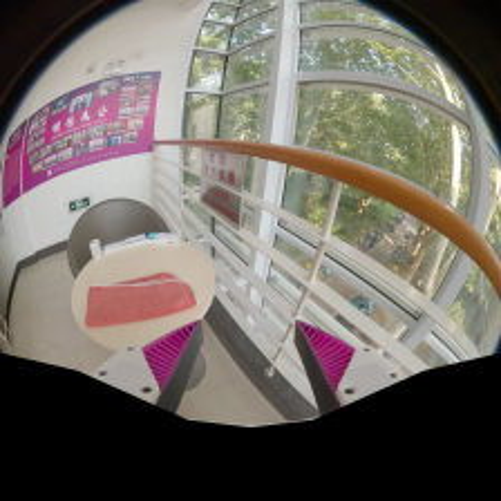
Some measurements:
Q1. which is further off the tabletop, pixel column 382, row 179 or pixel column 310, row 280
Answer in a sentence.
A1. Pixel column 382, row 179 is higher.

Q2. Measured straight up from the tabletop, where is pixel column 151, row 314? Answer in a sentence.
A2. Its height is 18 mm.

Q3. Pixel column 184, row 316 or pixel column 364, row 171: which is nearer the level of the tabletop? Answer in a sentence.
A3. It's pixel column 184, row 316.

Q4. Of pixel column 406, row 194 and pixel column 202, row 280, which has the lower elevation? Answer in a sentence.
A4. Pixel column 202, row 280 is lower.

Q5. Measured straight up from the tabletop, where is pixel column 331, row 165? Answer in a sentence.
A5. Its height is 433 mm.

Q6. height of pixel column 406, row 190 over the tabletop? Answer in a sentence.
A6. Its height is 441 mm.

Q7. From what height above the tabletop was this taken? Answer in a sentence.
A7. It's 462 mm up.

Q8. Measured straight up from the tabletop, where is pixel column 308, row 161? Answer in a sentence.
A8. Its height is 426 mm.

